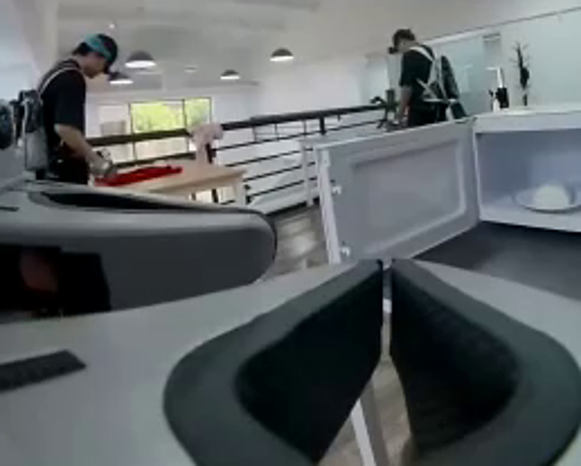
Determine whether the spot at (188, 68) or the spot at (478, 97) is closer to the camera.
spot at (478, 97)
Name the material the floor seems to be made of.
Wood or wood-look planks
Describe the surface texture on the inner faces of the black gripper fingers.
The inner faces of the black fingers look ribbed, with fine ridges.
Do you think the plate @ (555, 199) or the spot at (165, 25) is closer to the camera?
plate @ (555, 199)
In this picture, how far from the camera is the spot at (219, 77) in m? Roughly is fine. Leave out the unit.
5.6
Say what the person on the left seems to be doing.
Handling red cloth on a table
